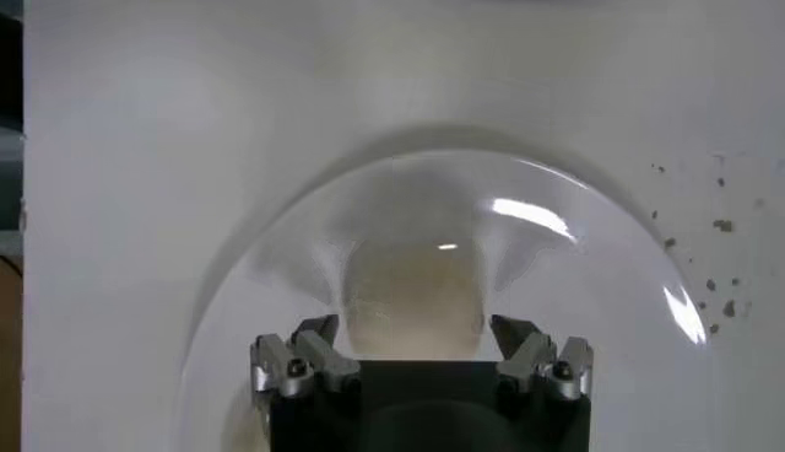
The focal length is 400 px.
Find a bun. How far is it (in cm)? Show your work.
Location: (411, 296)
Edge pixels: (342, 299), (483, 299)
Span in the image = 483 - 342 = 141 px
Real span ≈ 8.8 cm
Depth = focal length * real span / span in the image = 400 * 8.8 / 141 = 25.0 cm
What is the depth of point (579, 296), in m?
0.255
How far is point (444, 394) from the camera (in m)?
0.145
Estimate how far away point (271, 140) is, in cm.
25.2
